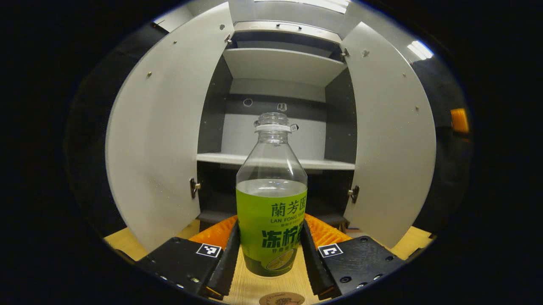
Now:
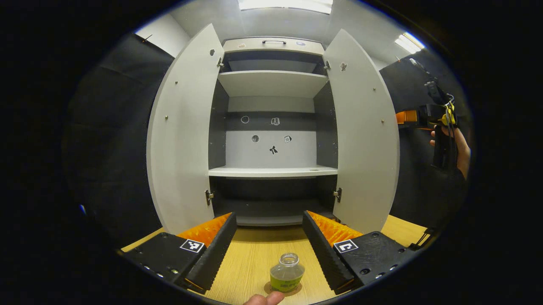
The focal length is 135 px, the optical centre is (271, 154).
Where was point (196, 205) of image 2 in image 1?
[178, 197]
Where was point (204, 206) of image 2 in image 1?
[188, 199]
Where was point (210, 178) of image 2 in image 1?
[199, 163]
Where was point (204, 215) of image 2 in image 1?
[188, 210]
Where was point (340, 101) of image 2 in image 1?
[360, 87]
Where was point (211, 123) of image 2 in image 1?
[208, 100]
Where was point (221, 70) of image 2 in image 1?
[228, 46]
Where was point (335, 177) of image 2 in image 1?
[351, 173]
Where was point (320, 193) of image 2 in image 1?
[327, 192]
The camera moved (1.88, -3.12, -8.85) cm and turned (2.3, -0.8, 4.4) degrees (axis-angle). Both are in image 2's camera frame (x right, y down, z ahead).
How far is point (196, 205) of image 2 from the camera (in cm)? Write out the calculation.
Same point in image 1: (178, 197)
Lens distortion: too large to triangulate
Estimated depth ≈ 30.1 cm
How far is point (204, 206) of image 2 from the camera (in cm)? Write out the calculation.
Same point in image 1: (188, 199)
Lens distortion: too large to triangulate
Estimated depth ≈ 34.5 cm
